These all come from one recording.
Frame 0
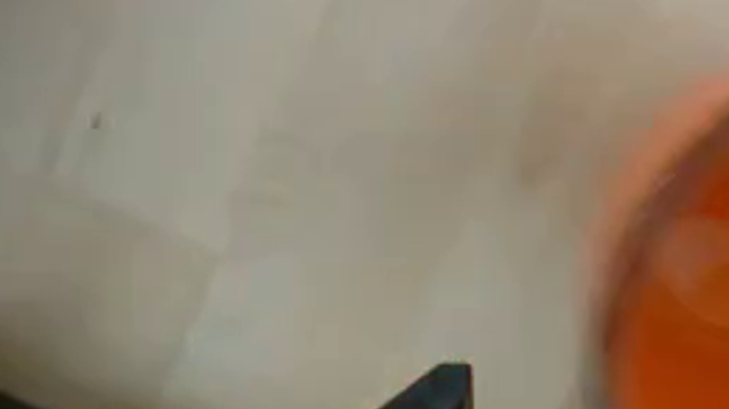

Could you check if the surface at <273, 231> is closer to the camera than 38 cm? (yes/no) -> yes
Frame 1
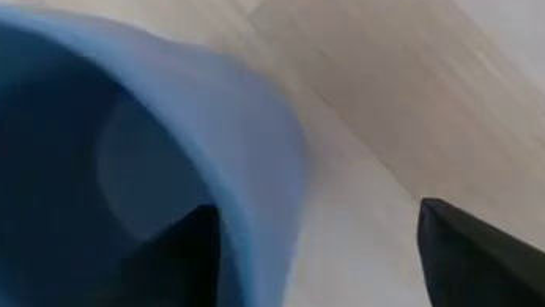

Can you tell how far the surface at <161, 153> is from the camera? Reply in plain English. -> Roughly 16.7 cm.
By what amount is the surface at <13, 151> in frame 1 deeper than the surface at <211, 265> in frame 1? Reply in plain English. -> Roughly 6.5 cm.
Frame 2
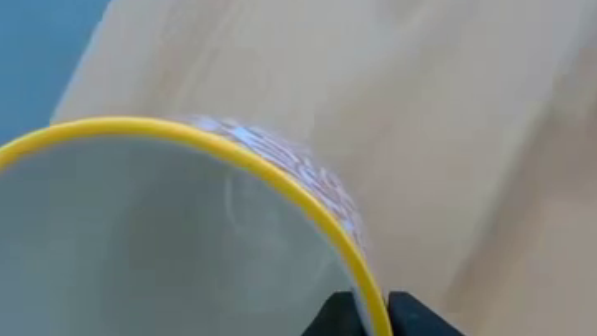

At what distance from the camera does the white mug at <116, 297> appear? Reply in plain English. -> I'd say 13.0 cm.
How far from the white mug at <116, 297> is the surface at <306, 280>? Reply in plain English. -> Around 4.7 cm.
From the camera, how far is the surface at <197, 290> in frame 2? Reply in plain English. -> It's roughly 13.8 cm from the lens.
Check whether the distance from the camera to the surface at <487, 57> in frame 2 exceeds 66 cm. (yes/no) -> no
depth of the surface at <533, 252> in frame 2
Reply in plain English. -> Estimated at 33.9 cm.
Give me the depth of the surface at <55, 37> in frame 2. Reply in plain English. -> The surface at <55, 37> in frame 2 sits about 141.2 cm away.
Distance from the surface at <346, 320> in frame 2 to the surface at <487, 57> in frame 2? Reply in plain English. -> About 23.1 cm, straight-line.
